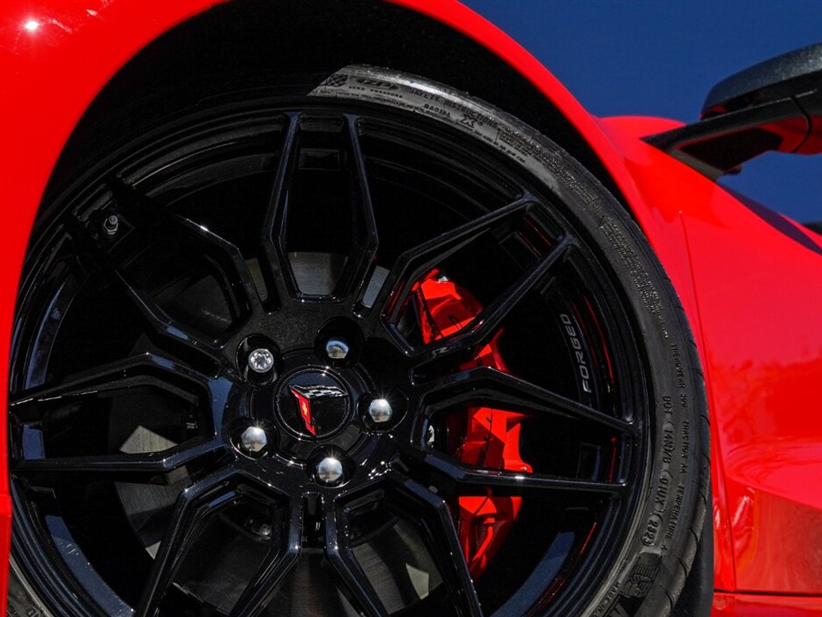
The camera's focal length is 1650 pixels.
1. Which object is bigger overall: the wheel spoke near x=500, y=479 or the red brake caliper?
The red brake caliper.
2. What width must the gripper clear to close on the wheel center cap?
0.2 feet.
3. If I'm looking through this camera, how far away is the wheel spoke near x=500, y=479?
4.7 feet.
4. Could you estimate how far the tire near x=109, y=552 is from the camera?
5.0 feet.
